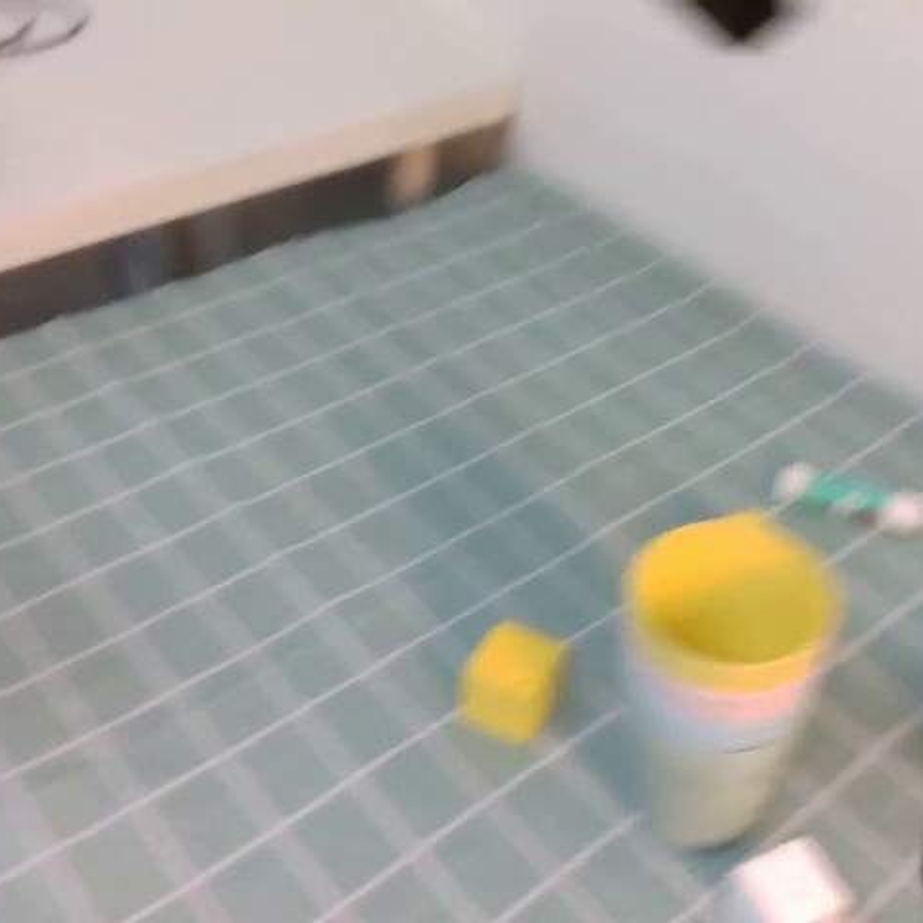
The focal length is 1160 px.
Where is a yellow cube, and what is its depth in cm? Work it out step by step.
Position in the image: (510, 677)
Opposite edges: (487, 729), (536, 631)
Span in the image = sqrt((536 - 487)**2 + (729 - 631)**2) = 110 px
Real span ~ 5.3 cm
Depth = focal length * real span / span in the image = 1160 * 5.3 / 110 = 55.9 cm
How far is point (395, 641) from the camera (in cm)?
60.1
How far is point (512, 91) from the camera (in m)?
0.945
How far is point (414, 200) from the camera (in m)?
0.988
